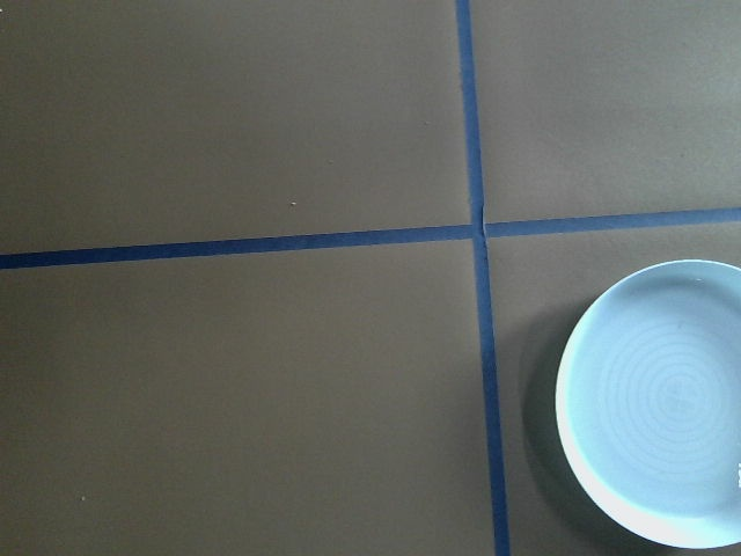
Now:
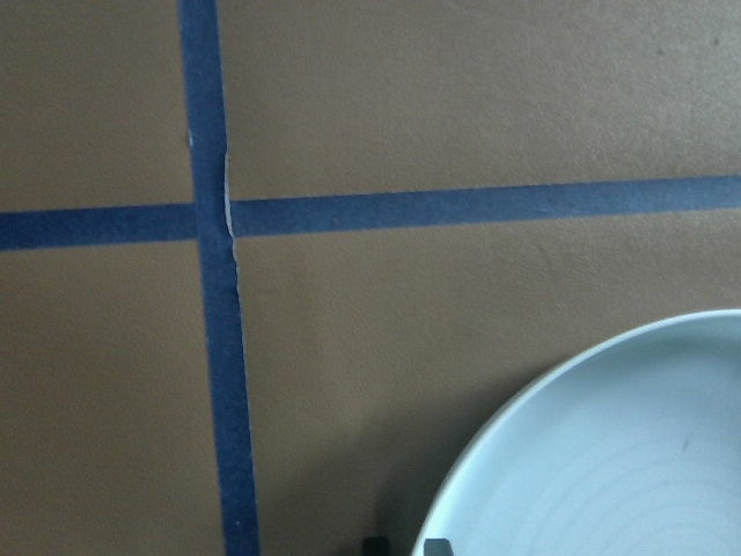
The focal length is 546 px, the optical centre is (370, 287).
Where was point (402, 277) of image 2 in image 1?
[555, 253]
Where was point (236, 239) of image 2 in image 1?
[487, 238]
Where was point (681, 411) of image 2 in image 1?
[685, 311]
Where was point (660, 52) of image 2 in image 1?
[663, 158]
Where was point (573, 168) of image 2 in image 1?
[628, 207]
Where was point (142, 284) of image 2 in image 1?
[450, 255]
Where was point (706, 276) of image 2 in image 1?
[694, 253]
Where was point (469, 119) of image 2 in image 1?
[581, 188]
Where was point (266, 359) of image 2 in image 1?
[499, 287]
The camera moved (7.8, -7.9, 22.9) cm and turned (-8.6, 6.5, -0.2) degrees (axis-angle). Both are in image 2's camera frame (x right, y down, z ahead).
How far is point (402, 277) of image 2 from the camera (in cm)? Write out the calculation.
In image 1: (555, 253)
Lens distortion: small
With the camera's turn undone = (555, 253) rotated by (8.6, -6.5, 0.2) degrees = (491, 172)
Disparity in y = 172 - 277 = -105 px
Pixels from centre = 172 - 287 = -115 px
Depth = (focal length · move down - pixels from centre · move ahead) / disparity = (546 · (-7.9) - (-115) · 22.9) / (-105) = (-4313.4 - (-2633.5)) / (-105) = -1679.9 / (-105) = 16.0 cm
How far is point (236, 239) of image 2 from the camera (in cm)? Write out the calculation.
In image 1: (487, 238)
Lens distortion: small
With the camera's turn undone = (487, 238) rotated by (8.6, -6.5, 0.2) degrees = (426, 155)
Disparity in x = 426 - 236 = 190 px
Pixels from centre = 426 - 370 = 56 px
Depth = (focal length · move right - pixels from centre · move ahead) / disparity = (546 · 7.8 - 56 · 22.9) / 190 = (4258.8 - 1282.4) / 190 = 2976.4 / 190 = 15.7 cm
